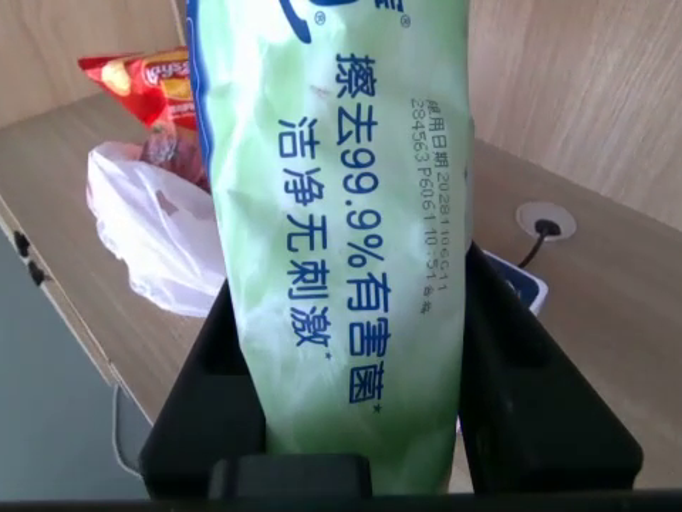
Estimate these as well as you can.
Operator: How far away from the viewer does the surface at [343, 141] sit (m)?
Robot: ~0.068 metres
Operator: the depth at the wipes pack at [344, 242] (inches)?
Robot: ~2.8 inches
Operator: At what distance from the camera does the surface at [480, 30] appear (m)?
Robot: ~0.506 metres
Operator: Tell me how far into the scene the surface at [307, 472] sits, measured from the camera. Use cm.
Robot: ~6.1 centimetres
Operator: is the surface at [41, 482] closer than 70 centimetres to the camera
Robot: nope
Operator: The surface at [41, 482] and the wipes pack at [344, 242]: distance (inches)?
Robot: ~51.1 inches
